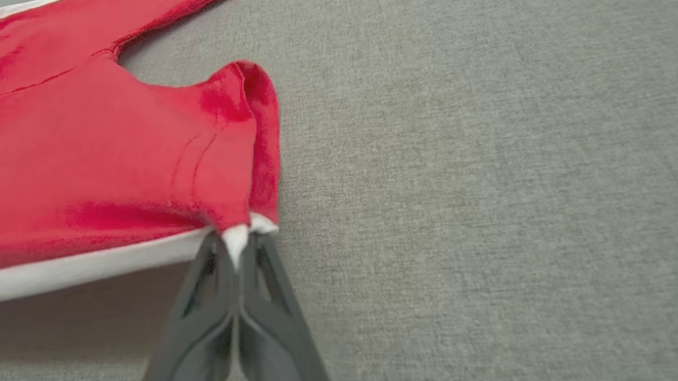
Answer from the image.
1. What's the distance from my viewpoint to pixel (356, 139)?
19.5 cm.
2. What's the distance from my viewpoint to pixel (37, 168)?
16.6 cm.
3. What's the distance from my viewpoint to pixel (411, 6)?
26.1 cm.
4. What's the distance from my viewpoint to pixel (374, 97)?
21.1 cm.
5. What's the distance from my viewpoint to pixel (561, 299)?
14.7 cm.
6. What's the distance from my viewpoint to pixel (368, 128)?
19.8 cm.
